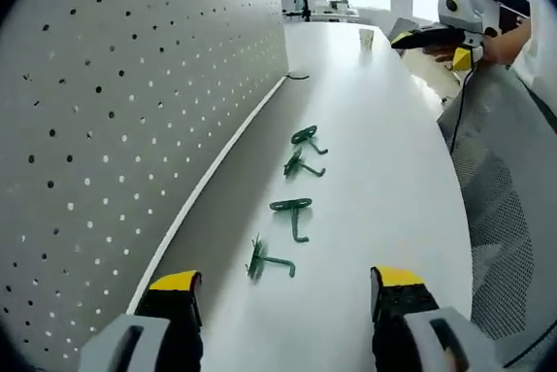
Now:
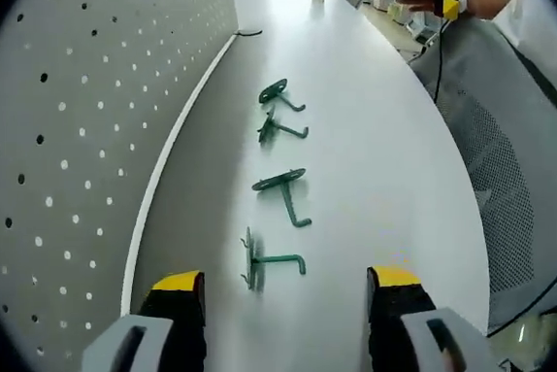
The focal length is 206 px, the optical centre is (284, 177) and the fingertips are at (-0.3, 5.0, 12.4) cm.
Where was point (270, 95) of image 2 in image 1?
[301, 138]
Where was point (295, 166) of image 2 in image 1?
[307, 197]
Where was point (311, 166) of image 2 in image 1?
[319, 197]
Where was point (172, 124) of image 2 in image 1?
[211, 161]
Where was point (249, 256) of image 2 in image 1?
[254, 253]
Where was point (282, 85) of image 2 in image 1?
[312, 131]
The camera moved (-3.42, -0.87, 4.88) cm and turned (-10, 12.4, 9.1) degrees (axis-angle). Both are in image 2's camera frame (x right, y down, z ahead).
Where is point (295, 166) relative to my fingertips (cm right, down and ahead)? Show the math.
In image 1: (307, 197)
Lens distortion: small
Without the rotation = (307, 197) rotated by (10, -12.4, -9.1) degrees = (262, 161)
Disparity in x = 262 − 295 = -33 px
Pixels from centre = 262 − 284 = -22 px
Depth = (focal length × move right − pixels from centre × move ahead) ÷ disparity = (206 × (-3.42) − (-22) × 4.88) ÷ (-33) = (-704.52 − (-107.36)) ÷ (-33) = -597.16 ÷ (-33) = 18.1 cm
Right of the camera = (x − centre x) × depth ÷ focal length = (295 − 284) × 18.1 ÷ 206 = 1.0 cm
Down from the camera = (y − centre y) × depth ÷ focal length = (166 − 177) × 18.1 ÷ 206 = -1.0 cm
From the fingertips = (right, down, depth) − fingertips = (1.0, -1.0, 18.1) − (-0.3, 5.0, 12.4) = (1.3, -6.0, 5.7) cm
Between the fingers? no
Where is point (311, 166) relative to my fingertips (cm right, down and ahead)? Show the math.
In image 1: (319, 197)
Lens distortion: small
Without the rotation = (319, 197) rotated by (10, -12.4, -9.1) degrees = (274, 159)
Disparity in x = 274 − 311 = -37 px
Pixels from centre = 274 − 284 = -10 px
Depth = (focal length × move right − pixels from centre × move ahead) ÷ disparity = (206 × (-3.42) − (-10) × 4.88) ÷ (-37) = (-704.52 − (-48.8)) ÷ (-37) = -655.72 ÷ (-37) = 17.7 cm
Right of the camera = (x − centre x) × depth ÷ focal length = (311 − 284) × 17.7 ÷ 206 = 2.3 cm
Down from the camera = (y − centre y) × depth ÷ focal length = (166 − 177) × 17.7 ÷ 206 = -0.9 cm
From the fingertips = (right, down, depth) − fingertips = (2.3, -0.9, 17.7) − (-0.3, 5.0, 12.4) = (2.6, -5.9, 5.3) cm
Between the fingers? no
